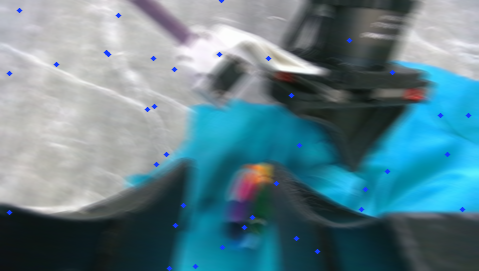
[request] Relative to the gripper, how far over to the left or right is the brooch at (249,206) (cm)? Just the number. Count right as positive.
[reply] 1.4
